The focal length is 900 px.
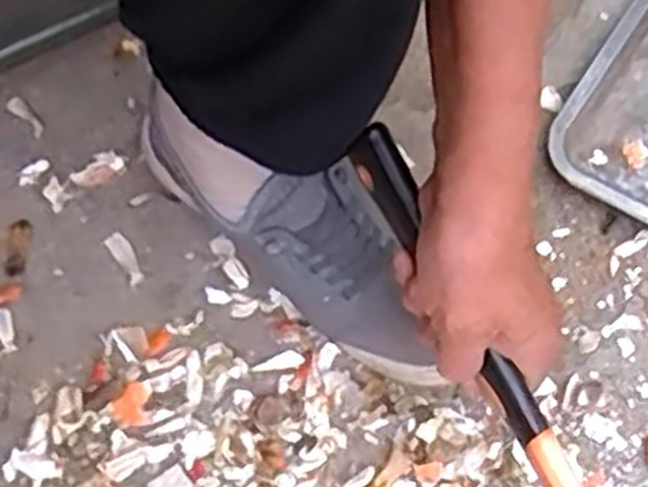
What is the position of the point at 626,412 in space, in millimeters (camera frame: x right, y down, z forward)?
(195, 109, 552)

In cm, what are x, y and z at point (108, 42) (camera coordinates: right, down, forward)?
(-14.3, -13.8, 71.3)

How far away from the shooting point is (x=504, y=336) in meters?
0.425

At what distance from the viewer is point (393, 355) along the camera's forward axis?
1.839ft

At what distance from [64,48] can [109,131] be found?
0.077m

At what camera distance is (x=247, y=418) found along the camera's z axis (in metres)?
0.585

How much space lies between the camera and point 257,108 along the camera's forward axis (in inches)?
16.89

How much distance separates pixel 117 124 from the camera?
0.691 m

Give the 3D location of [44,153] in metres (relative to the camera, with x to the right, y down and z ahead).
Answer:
(-0.181, -0.058, 0.692)

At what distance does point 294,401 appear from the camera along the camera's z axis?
1.924ft

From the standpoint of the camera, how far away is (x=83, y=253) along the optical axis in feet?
2.153

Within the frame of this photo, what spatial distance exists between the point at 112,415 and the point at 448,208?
0.293 meters

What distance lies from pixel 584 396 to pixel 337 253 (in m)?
0.182

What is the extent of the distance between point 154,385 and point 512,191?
29.7cm

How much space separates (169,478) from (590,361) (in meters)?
0.274

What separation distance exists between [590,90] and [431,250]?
29.1 cm

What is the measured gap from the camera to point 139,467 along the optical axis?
58.8 centimetres

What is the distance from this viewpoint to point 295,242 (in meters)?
0.553
